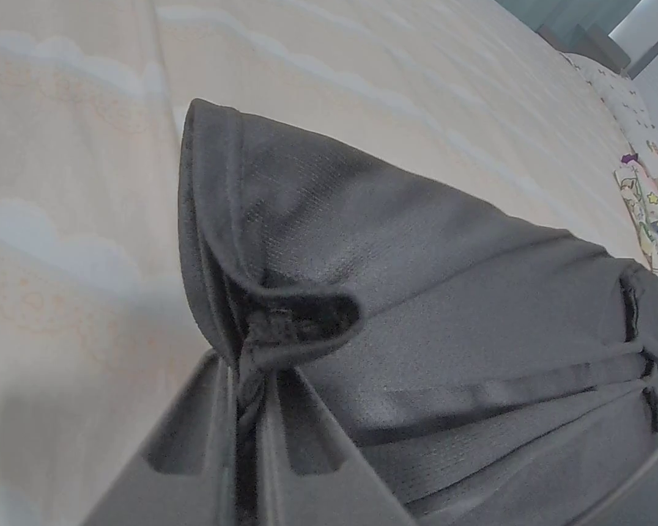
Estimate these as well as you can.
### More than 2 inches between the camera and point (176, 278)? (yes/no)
yes

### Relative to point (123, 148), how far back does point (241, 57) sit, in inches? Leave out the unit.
1.8

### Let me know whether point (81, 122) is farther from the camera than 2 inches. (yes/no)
yes

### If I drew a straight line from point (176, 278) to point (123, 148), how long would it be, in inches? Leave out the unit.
2.1

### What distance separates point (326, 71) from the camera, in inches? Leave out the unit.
6.5

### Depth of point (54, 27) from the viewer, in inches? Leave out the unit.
3.4

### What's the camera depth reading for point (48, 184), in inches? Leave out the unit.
2.9

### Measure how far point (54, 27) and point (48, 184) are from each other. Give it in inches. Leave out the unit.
3.9

